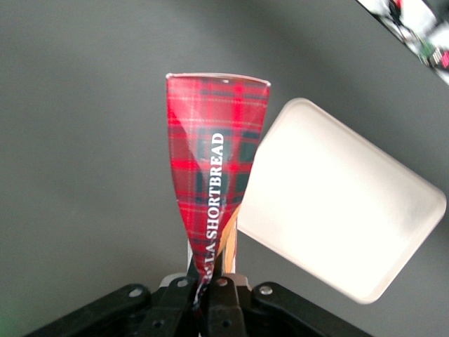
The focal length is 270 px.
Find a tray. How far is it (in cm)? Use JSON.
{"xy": [337, 203], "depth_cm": 51.7}
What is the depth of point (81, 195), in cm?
49.7
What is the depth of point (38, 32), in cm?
45.0
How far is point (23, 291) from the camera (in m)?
0.523
